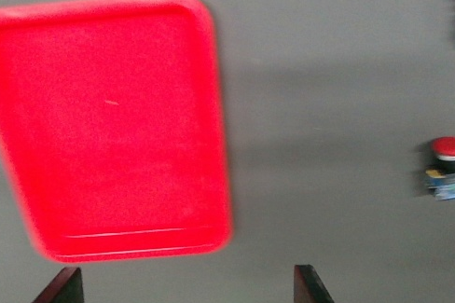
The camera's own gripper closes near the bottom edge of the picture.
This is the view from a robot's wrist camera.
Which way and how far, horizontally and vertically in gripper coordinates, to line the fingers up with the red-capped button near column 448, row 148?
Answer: 30.2 cm to the right, 4.3 cm up
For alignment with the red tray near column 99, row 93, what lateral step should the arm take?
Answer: 12.7 cm to the left
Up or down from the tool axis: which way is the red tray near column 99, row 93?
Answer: up
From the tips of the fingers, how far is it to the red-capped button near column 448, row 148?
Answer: 41.8 cm
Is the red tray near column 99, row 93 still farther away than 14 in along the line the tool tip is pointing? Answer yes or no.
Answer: no
